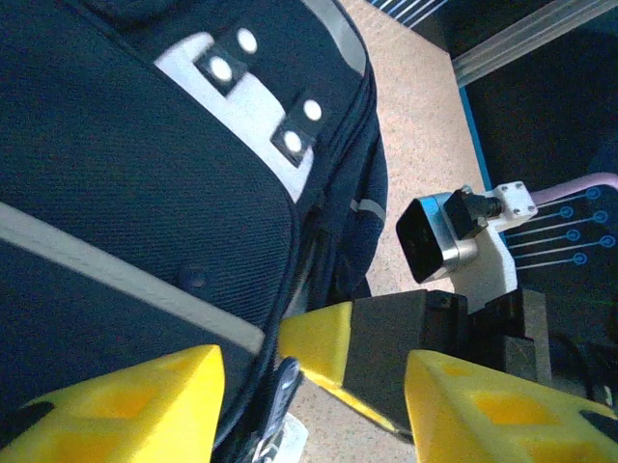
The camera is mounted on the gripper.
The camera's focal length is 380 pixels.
Of the point at (416, 295) and the point at (499, 189), the shallower in depth is the point at (416, 295).
Checking the point at (457, 227) against the point at (180, 221), the farther from the camera turns out to be the point at (457, 227).
From the look of it, the point at (128, 449) is 5.3 centimetres from the camera.
